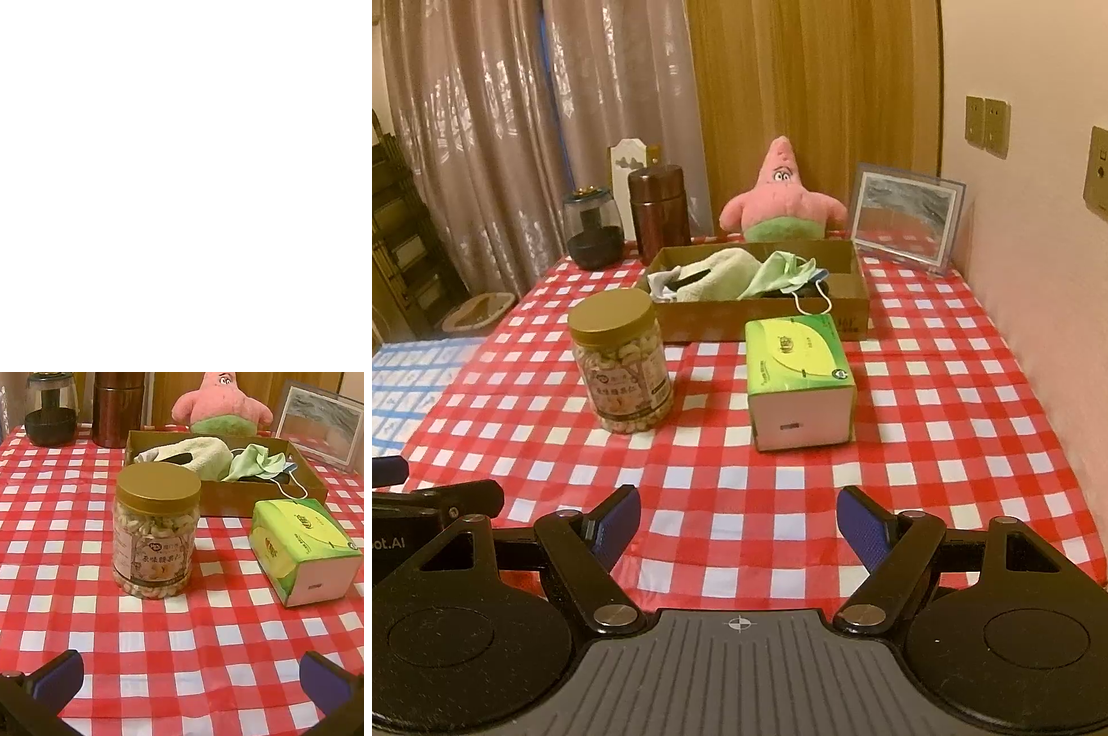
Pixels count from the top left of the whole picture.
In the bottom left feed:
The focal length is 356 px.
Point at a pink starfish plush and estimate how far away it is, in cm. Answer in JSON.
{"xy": [223, 396], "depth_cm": 70.8}
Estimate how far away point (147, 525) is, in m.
0.364
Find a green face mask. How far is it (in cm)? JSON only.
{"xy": [256, 463], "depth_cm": 57.8}
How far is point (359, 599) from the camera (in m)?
0.452
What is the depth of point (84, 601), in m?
0.407
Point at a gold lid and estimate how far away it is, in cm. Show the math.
Pixel: (159, 487)
Opposite edges: (116, 489), (200, 489)
Apparent size = 200 − 116 = 84 px
True size ≈ 8.8 cm
Depth = focal length × true size / apparent size = 356 × 8.8 / 84 = 37.3 cm
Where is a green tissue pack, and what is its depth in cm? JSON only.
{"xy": [301, 550], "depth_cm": 38.4}
